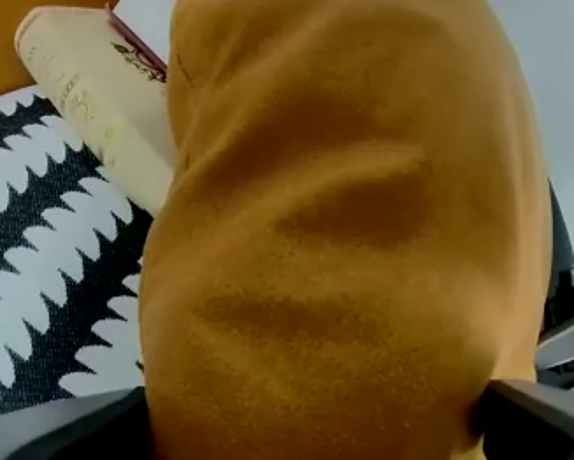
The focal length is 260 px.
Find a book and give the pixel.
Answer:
(86,107)

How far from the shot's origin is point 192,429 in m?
0.065

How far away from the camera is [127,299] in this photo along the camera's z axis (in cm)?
15.8

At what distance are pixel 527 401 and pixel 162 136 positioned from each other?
0.231m

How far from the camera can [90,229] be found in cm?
16.3

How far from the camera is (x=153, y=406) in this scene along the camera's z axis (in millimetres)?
73

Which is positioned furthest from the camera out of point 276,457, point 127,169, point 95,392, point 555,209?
point 555,209

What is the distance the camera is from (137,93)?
177mm

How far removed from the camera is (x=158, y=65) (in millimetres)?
198

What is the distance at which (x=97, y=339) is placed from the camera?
0.133m

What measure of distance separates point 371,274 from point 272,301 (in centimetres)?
2.4

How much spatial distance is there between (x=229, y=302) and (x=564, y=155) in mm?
547

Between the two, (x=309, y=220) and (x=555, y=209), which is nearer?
(x=309, y=220)

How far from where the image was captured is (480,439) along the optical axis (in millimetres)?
72

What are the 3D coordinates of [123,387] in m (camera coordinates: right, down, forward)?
(-0.096, 0.086, 0.126)

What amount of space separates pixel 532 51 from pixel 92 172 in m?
0.551

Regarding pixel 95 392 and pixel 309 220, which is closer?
pixel 309 220

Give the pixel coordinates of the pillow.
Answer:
(341,276)

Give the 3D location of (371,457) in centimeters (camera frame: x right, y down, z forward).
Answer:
(2.1, 6.0, 5.3)
